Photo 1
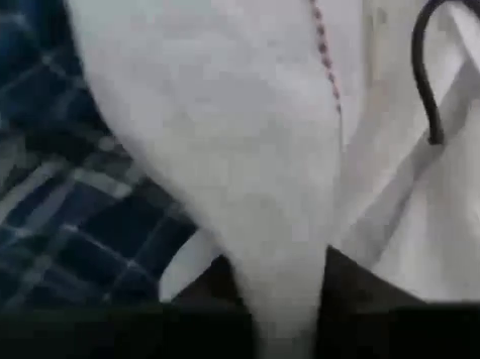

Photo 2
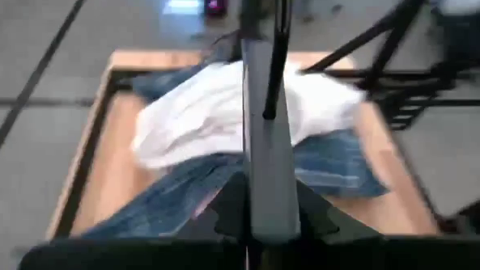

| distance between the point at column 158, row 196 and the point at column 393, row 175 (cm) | 53.0 |
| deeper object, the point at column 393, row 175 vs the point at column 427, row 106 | point at column 427, row 106 |
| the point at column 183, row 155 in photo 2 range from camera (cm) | 53.8 |
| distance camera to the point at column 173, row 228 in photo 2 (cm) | 47.6 |
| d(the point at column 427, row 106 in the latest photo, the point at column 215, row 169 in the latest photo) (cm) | 74.9 |
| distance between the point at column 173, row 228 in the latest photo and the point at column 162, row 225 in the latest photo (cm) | 2.2 |
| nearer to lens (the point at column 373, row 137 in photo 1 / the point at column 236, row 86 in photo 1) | point at column 236, row 86 in photo 1 |
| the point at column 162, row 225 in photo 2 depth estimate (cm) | 47.7 |
